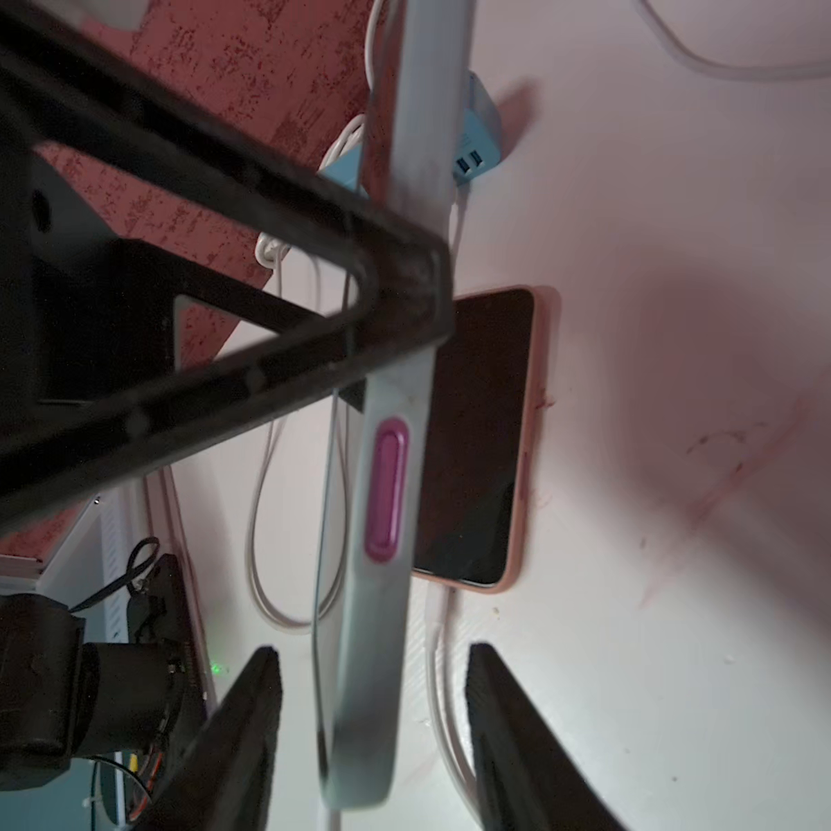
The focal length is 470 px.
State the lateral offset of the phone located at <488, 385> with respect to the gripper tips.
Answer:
Right by 2.4 inches
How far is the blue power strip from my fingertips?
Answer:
11.7 inches
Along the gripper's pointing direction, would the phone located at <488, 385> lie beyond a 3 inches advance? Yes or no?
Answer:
Yes
